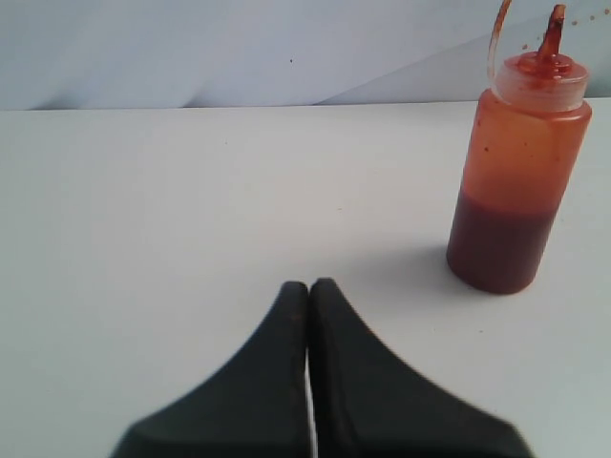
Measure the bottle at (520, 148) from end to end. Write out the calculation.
Physical span ~ 19.3 cm
Edge pixels: (472, 285), (561, 33)
Span in pixels = sqrt((561 - 472)**2 + (285 - 33)**2) = 267 px
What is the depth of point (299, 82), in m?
0.69
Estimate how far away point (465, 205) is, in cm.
36.2
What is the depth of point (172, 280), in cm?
38.9
